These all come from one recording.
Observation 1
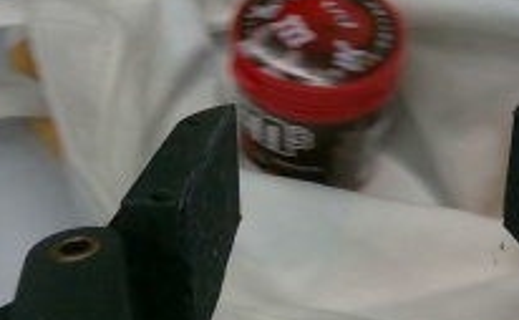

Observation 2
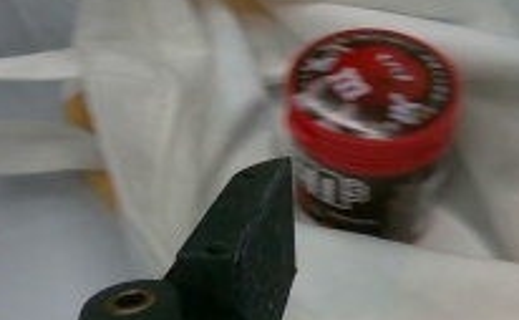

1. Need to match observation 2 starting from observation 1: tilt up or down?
up
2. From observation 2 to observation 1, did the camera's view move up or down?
down
